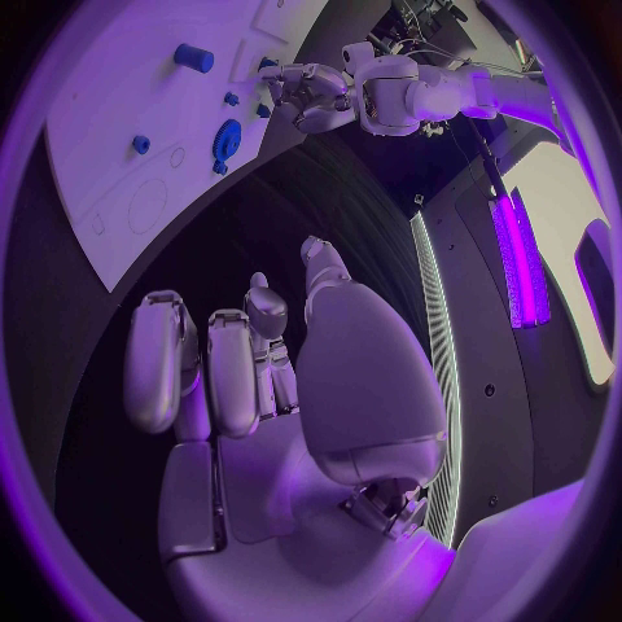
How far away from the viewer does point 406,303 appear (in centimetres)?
138.2

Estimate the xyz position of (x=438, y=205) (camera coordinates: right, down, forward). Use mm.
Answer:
(2106, -1338, 2122)

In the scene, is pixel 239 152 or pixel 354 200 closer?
pixel 239 152

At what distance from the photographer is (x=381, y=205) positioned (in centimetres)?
188.4

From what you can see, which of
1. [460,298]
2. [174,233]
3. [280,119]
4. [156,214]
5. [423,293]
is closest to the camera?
[156,214]

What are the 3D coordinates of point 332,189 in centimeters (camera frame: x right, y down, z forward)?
(20.0, -73.7, 121.1)

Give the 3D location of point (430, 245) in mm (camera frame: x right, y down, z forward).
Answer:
(1725, -719, 2002)

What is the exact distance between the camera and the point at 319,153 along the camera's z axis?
1347 millimetres

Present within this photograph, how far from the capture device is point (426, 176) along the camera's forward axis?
2130 mm

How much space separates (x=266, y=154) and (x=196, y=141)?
32.0 centimetres

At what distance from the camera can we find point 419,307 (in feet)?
5.156

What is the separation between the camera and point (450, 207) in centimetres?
186.7

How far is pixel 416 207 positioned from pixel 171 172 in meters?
3.432

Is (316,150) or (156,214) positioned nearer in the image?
(156,214)

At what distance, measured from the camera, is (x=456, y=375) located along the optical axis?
1.099m

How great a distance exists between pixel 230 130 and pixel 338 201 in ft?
3.754

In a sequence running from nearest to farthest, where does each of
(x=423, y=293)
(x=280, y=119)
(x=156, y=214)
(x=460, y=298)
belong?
(x=156, y=214)
(x=280, y=119)
(x=460, y=298)
(x=423, y=293)

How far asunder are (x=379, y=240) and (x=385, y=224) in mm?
413

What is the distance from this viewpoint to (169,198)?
0.187m

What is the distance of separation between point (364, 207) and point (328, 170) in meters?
0.438

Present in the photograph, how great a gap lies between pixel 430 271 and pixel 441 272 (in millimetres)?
151

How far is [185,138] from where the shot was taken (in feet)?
0.487

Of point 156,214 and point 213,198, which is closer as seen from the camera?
point 156,214
